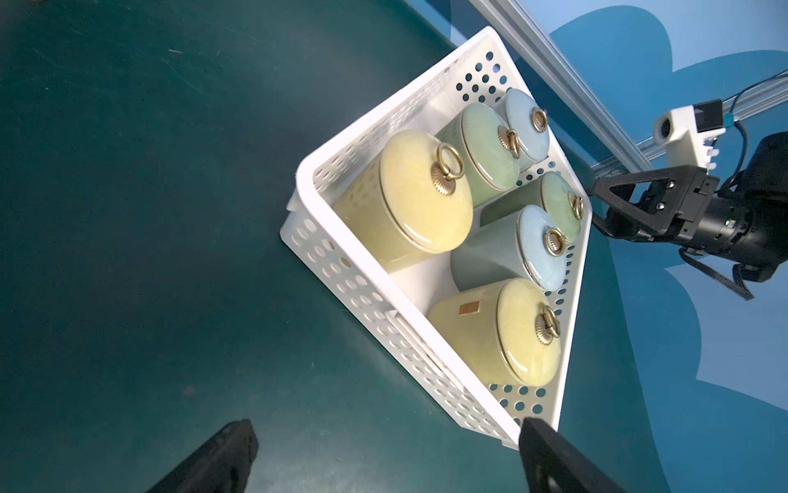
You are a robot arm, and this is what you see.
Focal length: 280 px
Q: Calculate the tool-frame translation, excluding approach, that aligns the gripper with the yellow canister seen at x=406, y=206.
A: right by 0.4 inches, then up by 1.7 inches
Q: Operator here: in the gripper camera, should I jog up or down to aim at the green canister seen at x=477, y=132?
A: up
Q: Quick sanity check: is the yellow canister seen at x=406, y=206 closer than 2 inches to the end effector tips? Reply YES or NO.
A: NO
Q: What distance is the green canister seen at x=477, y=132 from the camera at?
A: about 9.2 inches
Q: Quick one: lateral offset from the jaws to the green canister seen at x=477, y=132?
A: right by 3.0 inches
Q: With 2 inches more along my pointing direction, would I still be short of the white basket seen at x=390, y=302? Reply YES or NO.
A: YES
